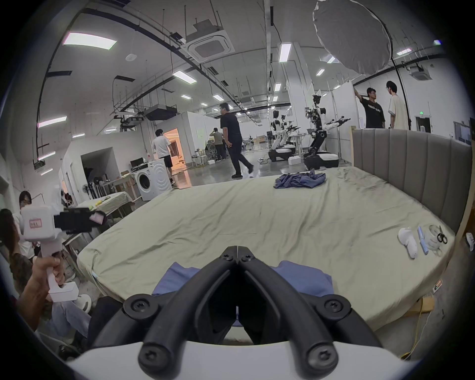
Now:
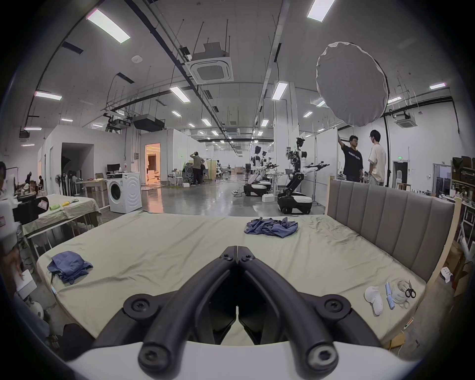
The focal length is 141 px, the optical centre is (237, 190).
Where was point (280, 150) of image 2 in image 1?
[299, 112]
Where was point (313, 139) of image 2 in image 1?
[330, 97]
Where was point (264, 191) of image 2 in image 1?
[289, 155]
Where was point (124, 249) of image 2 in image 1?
[160, 221]
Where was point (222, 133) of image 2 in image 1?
[236, 105]
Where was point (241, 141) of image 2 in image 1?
[257, 110]
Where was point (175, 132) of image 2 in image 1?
[189, 115]
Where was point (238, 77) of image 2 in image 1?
[239, 47]
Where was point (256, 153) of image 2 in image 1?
[275, 117]
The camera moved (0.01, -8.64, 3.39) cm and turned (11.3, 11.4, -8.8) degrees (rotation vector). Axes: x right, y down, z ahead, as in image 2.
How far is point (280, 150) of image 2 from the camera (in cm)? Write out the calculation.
Match in image 1: (299, 112)
Lens distortion: too large to triangulate
Estimated depth ≈ 608.1 cm
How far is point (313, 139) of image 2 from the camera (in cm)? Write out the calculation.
Match in image 1: (330, 97)
Lens distortion: too large to triangulate
Estimated depth ≈ 329.9 cm
